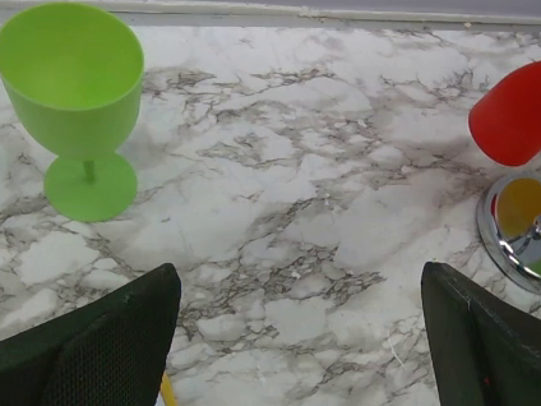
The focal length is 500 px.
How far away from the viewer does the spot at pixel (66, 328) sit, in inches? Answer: 4 in.
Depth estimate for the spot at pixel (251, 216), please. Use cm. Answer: 48 cm.
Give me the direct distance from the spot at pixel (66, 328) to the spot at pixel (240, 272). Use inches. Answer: 14 in.
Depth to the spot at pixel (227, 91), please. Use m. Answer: 0.54 m.
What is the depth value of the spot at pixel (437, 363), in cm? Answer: 13 cm.
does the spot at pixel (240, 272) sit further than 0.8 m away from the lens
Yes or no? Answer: No.
